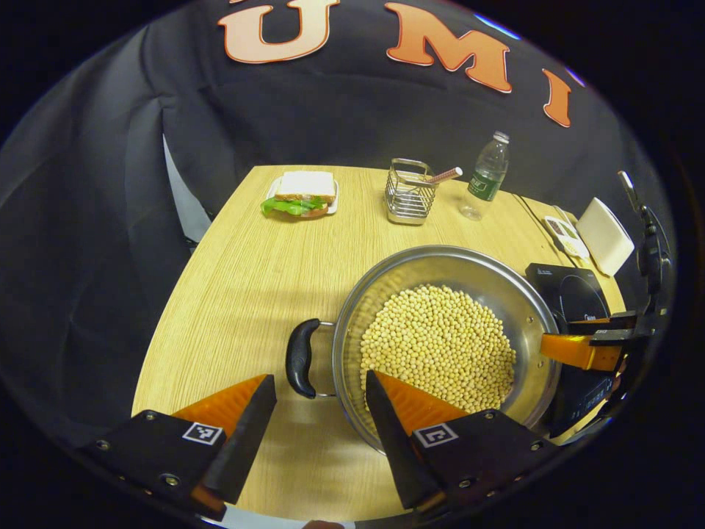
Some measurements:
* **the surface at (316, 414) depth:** 18.1 cm.
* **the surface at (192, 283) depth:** 26.8 cm.
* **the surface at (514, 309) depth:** 23.9 cm.
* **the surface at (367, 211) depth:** 39.9 cm.
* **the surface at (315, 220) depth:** 37.1 cm.
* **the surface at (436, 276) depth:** 27.6 cm.
